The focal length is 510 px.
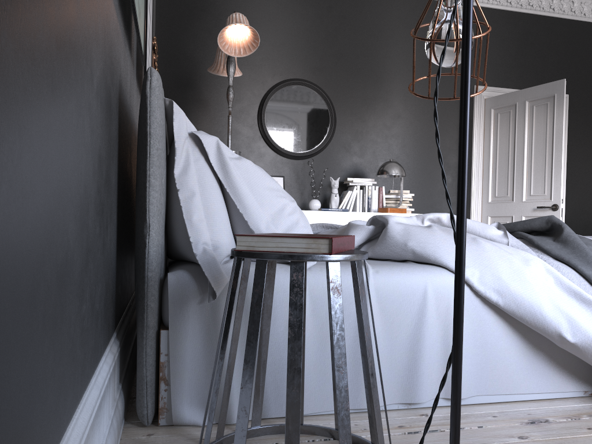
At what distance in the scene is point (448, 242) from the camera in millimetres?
2252

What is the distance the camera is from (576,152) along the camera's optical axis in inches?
269

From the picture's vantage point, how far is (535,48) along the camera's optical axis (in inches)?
261

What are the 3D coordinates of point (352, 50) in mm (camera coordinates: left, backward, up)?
(-671, -6042, 2141)

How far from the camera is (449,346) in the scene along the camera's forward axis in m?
2.11

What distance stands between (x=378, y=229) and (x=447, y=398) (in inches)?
32.3

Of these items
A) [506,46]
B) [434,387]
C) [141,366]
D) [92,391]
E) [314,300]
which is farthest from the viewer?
[506,46]

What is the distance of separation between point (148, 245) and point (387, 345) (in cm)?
101

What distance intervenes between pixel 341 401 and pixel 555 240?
1.64 metres

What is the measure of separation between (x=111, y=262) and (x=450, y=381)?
1.41m

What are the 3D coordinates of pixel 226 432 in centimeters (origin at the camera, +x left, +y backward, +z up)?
(25, -182, -71)

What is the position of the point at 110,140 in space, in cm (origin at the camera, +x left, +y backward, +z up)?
(61, -168, 30)

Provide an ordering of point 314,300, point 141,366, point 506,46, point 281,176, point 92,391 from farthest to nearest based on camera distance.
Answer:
point 506,46 > point 281,176 > point 314,300 > point 141,366 > point 92,391

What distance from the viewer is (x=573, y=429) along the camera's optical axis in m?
1.93

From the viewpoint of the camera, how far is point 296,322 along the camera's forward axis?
4.28 feet

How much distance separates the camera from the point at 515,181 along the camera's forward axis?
6062mm

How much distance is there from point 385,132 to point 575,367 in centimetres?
429

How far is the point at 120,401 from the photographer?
1.81 m

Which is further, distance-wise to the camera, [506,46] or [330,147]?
[506,46]

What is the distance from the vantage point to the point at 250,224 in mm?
2061

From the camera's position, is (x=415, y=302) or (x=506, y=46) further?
(x=506, y=46)

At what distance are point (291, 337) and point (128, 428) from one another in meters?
0.91
